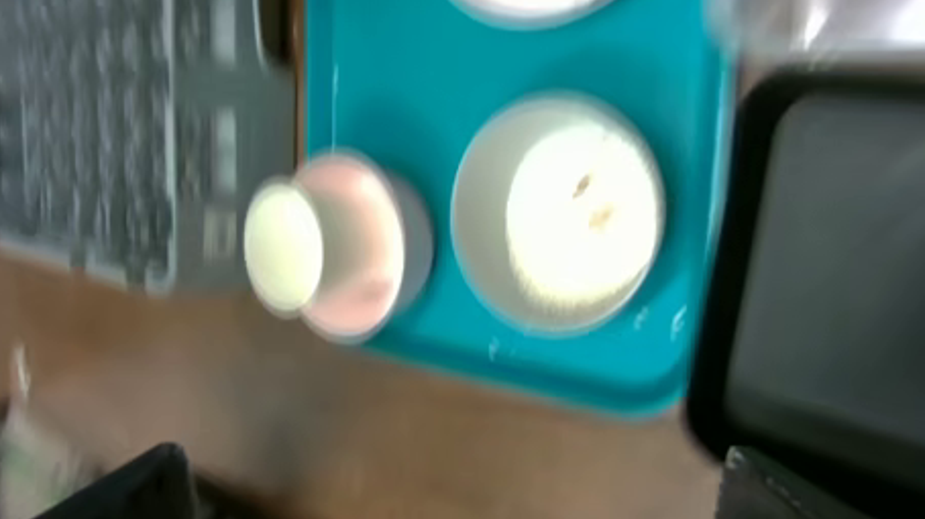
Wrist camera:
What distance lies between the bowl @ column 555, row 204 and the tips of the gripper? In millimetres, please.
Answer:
Roughly 299 mm
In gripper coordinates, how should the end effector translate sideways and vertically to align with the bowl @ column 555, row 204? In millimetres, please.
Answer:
Right: 57 mm / down: 69 mm
